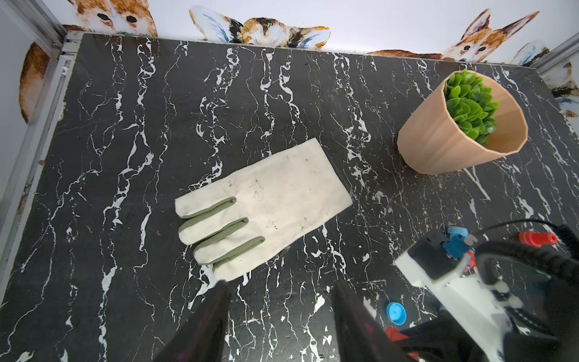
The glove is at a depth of 30.4 centimeters.
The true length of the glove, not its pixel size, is 23.9 centimeters.
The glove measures 13.3 centimeters across.
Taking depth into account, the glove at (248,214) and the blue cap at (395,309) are 25.5 centimeters apart.
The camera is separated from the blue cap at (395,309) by 29.9 centimeters.
